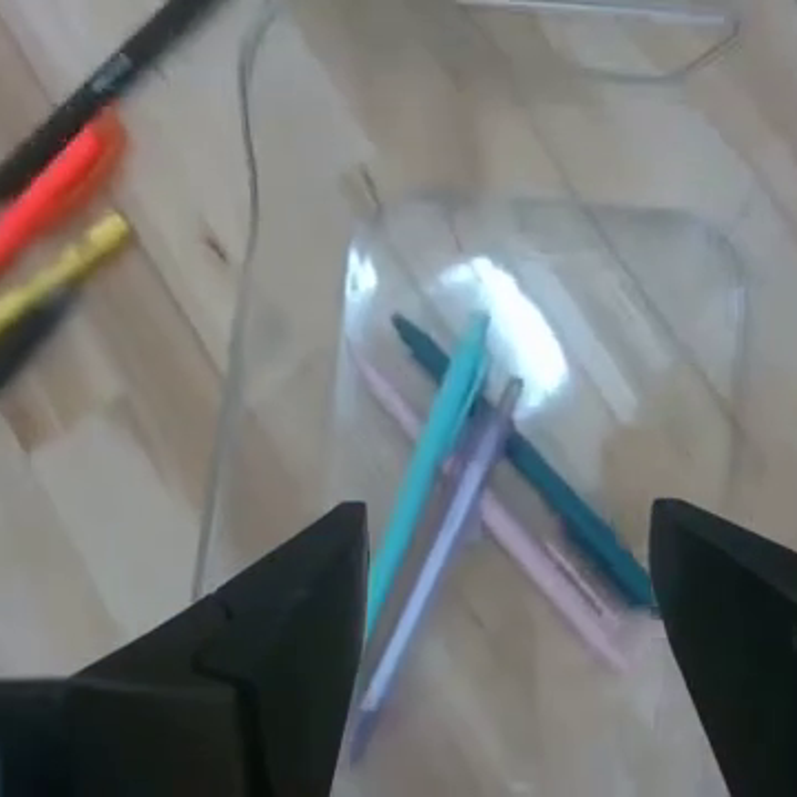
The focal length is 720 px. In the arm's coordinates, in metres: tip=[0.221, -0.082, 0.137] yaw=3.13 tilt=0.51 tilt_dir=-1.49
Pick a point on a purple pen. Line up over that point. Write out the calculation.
Purple pen: pixel (490, 432)
Spot straight below the gripper: (491, 518)
Error right in the image ≈ 0.000 m
Error up in the image ≈ 0.030 m
Image right, in the arm's axes = (cos(yaw), sin(yaw)) = (cos(3.13), sin(3.13)) = (-1.000, 0.012)
Image up, in the arm's axes = (-sin(yaw), cos(yaw)) = (-0.012, -1.000)
Move = error right × image right + error up × image up = 0.000 × (-1.000, 0.012) + 0.030 × (-0.012, -1.000) = (0.000, -0.030) m
New position = tip + move = (0.221, -0.082) + (0.000, -0.030) = (0.221, -0.112) m
Distance to move = √(0.000² + (-0.030)²) = 0.030 m
Lined up already (within 0.02 m)? 0.030 ≥ 0.02, so no
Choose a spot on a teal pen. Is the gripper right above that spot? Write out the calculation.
Teal pen: pixel (461, 386)
Spot straight below the gripper: (491, 518)
Error right in the image ≈ -0.010 m
Error up in the image ≈ 0.044 m
Image right, in the arm's axes = (cos(yaw), sin(yaw)) = (cos(3.13), sin(3.13)) = (-1.000, 0.012)
Image up, in the arm's axes = (-sin(yaw), cos(yaw)) = (-0.012, -1.000)
Move = error right × image right + error up × image up = -0.010 × (-1.000, 0.012) + 0.044 × (-0.012, -1.000) = (0.009, -0.044) m
New position = tip + move = (0.221, -0.082) + (0.009, -0.044) = (0.230, -0.126) m
Distance to move = √(0.009² + (-0.044)²) = 0.045 m
Lined up (within 0.02 m)? 0.045 ≥ 0.02, so no
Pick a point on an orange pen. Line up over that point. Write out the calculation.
Orange pen: pixel (67, 184)
Spot straight below the gripper: (491, 518)
Error right in the image ≈ -0.162 m
Error up in the image ≈ 0.126 m
Image right, in the arm's axes = (cos(yaw), sin(yaw)) = (cos(3.13), sin(3.13)) = (-1.000, 0.012)
Image up, in the arm's axes = (-sin(yaw), cos(yaw)) = (-0.012, -1.000)
Move = error right × image right + error up × image up = -0.162 × (-1.000, 0.012) + 0.126 × (-0.012, -1.000) = (0.160, -0.128) m
New position = tip + move = (0.221, -0.082) + (0.160, -0.128) = (0.381, -0.210) m
Distance to move = √(0.160² + (-0.128)²) = 0.205 m
Lined up already (within 0.02 m)? 0.205 ≥ 0.02, so no
